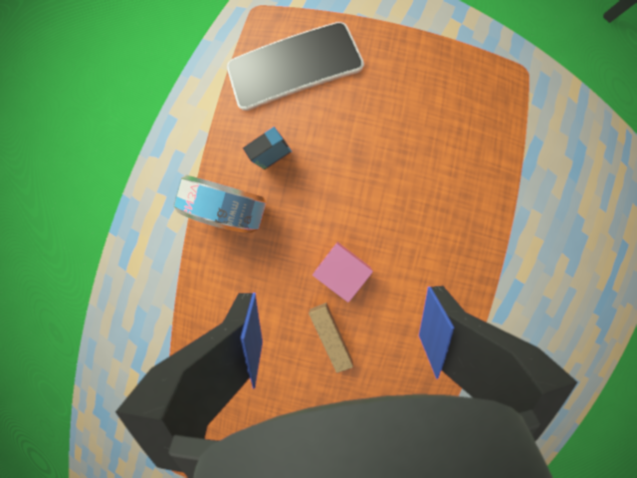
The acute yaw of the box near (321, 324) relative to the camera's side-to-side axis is 66 degrees.
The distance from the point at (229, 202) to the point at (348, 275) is 13 centimetres.
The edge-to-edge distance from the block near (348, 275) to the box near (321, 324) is 2 centimetres.
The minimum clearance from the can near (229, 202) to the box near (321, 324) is 10 centimetres.
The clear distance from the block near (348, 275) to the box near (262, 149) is 10 centimetres.
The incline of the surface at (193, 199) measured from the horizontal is 10 degrees.
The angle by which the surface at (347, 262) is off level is 1 degree.
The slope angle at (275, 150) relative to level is 89 degrees.
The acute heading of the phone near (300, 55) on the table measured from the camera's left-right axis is 19 degrees.
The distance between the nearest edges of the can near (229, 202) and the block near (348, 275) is 7 centimetres.
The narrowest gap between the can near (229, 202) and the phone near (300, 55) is 9 centimetres.
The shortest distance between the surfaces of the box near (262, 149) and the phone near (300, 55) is 5 centimetres.
